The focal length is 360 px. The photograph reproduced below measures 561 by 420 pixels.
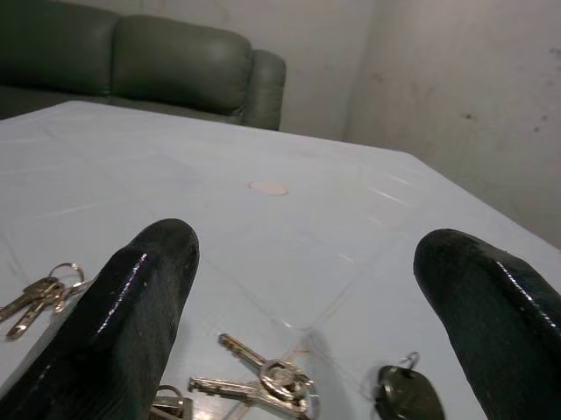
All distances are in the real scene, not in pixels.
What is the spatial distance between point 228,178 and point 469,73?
0.77 m

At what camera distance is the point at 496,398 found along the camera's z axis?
7.0cm

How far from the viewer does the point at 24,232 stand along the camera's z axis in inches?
10.27

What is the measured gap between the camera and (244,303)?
0.23 meters

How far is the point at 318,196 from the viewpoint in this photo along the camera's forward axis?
467mm

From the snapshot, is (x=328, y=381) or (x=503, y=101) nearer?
(x=328, y=381)

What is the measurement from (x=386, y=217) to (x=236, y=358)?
0.30 meters

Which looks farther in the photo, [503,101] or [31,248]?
[503,101]

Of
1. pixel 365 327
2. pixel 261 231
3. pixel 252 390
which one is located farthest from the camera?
pixel 261 231

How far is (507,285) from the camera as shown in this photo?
0.227ft

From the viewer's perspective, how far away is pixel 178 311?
0.09 meters

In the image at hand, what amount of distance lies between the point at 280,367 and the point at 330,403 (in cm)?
3.1

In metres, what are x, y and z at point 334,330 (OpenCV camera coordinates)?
(0.031, 0.076, 0.227)

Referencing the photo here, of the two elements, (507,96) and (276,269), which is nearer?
(276,269)

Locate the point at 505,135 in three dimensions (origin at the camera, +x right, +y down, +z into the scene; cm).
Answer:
(49.6, -17.2, 80.1)

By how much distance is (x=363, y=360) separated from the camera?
207 millimetres

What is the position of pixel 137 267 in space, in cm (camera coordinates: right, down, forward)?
(-3.0, 1.1, 7.1)

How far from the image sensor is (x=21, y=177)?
0.35m

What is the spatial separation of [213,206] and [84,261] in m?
0.15

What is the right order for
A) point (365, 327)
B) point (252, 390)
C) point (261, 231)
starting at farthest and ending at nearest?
point (261, 231), point (365, 327), point (252, 390)

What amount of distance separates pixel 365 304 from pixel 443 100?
90.9 cm

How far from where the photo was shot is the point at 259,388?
0.18m

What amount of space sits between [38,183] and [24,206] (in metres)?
0.06
